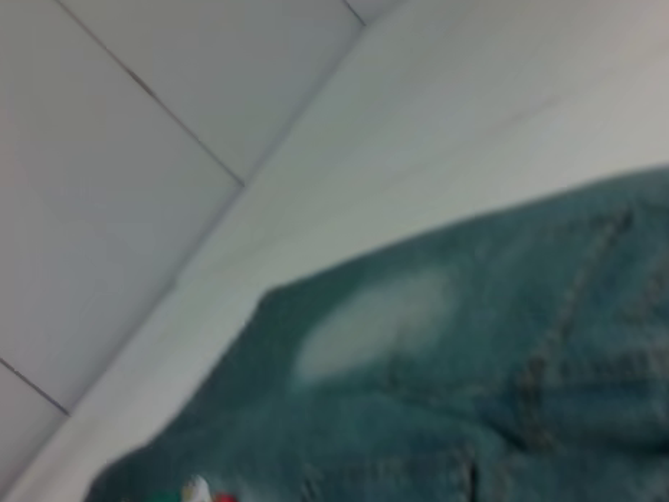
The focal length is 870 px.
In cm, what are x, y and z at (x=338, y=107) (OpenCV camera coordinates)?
(0.5, -18.6, 113.0)

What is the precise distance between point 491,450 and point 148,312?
788mm

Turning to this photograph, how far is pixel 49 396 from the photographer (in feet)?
3.21

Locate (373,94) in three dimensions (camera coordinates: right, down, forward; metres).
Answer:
(0.046, -0.186, 1.035)

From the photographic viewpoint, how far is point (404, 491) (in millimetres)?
362

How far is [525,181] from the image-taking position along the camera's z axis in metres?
0.55

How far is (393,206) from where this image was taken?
0.70m

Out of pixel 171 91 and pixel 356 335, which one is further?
pixel 171 91

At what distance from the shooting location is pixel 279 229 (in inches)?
35.19

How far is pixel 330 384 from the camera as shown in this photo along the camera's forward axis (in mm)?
536

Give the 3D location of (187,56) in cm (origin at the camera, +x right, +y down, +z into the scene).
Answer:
(-19.9, -26.3, 117.7)

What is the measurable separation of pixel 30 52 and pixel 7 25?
0.130 feet

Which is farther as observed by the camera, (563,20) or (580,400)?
(563,20)

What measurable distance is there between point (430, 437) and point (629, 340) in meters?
0.10

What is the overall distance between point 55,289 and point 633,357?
2.689 feet

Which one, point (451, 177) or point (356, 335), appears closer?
point (356, 335)

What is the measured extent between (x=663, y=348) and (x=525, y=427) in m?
0.06

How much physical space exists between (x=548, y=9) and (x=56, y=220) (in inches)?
23.46

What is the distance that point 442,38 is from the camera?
99.7cm

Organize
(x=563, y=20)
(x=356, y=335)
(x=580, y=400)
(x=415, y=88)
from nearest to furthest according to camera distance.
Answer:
1. (x=580, y=400)
2. (x=356, y=335)
3. (x=563, y=20)
4. (x=415, y=88)

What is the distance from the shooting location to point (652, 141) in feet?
1.57

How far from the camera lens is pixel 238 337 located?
0.73 metres

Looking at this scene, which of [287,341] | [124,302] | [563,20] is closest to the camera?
[287,341]
